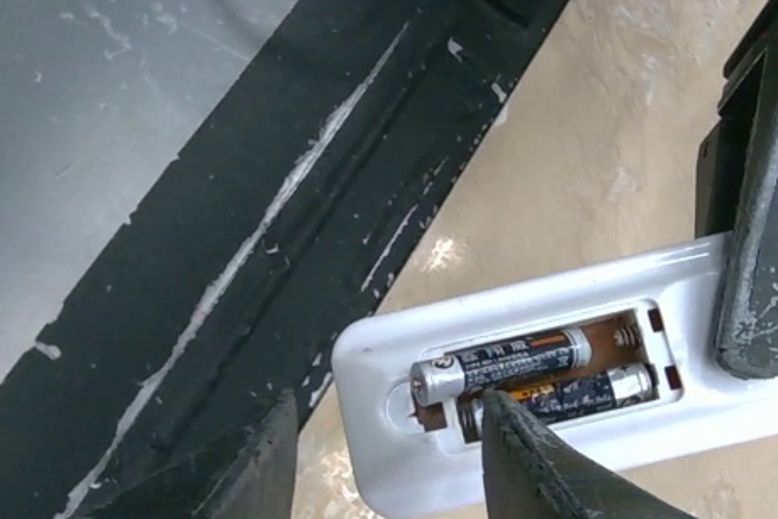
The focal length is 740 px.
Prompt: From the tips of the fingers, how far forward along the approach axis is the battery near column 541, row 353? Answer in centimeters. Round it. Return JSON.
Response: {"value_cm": 2}

